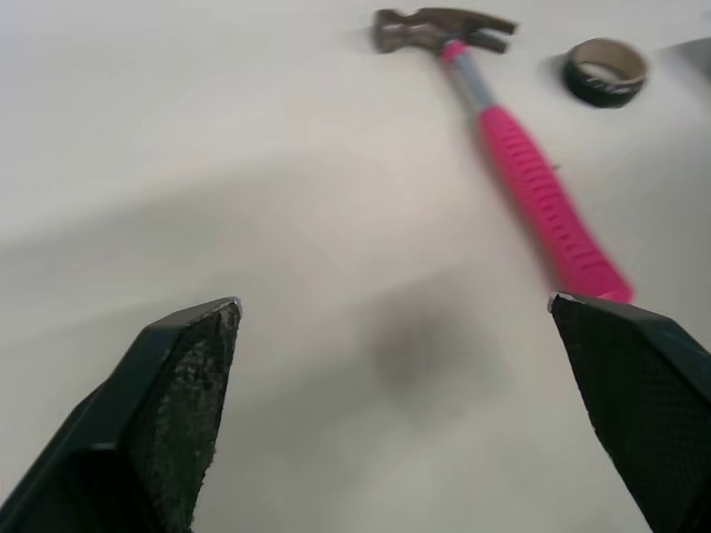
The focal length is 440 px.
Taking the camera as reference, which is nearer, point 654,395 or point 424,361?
point 654,395

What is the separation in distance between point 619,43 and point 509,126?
0.104m

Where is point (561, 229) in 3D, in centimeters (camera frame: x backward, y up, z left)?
(-15.9, 1.4, -7.5)

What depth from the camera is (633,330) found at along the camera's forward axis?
0.235 ft

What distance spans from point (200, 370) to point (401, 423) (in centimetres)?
6.9

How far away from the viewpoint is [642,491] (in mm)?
71

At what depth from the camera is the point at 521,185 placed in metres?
0.171

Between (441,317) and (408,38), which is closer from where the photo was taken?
(441,317)

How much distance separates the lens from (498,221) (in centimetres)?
17.7

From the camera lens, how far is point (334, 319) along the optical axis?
14.3 centimetres

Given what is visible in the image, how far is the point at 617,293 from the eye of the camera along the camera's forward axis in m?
0.143

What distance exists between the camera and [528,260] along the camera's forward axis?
16.9 centimetres

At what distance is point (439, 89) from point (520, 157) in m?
0.061

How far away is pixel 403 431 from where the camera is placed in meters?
0.123

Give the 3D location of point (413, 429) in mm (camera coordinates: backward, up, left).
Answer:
(-123, -46, -16)

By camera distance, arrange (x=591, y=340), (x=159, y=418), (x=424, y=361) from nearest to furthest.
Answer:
(x=159, y=418) → (x=591, y=340) → (x=424, y=361)

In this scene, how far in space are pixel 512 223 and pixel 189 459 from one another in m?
0.149

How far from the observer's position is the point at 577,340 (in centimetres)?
9.1

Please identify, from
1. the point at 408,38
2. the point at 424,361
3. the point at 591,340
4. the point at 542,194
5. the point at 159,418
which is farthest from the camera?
the point at 408,38

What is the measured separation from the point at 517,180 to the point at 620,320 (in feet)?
0.354

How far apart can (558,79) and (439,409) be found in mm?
193

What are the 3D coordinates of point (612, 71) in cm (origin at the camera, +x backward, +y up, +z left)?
(-22.7, 10.3, -13.4)

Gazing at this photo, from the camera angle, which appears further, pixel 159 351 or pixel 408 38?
pixel 408 38
